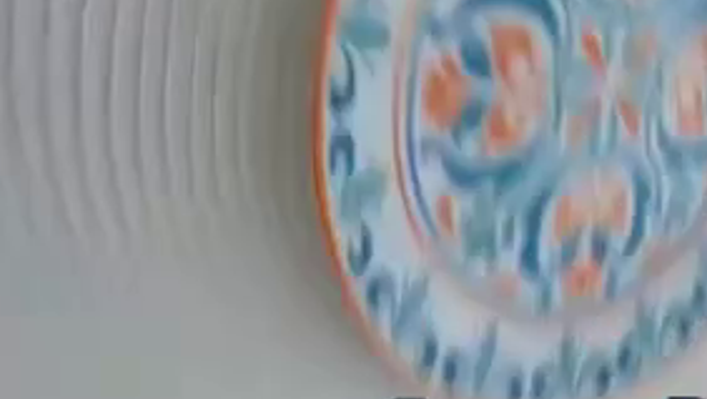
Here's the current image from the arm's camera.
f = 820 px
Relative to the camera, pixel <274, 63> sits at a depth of 18.1 cm.
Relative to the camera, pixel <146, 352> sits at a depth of 18.5 cm.
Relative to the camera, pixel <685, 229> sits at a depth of 25.9 cm.
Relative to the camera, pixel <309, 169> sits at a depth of 19.3 cm.
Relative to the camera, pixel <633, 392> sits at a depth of 28.4 cm.
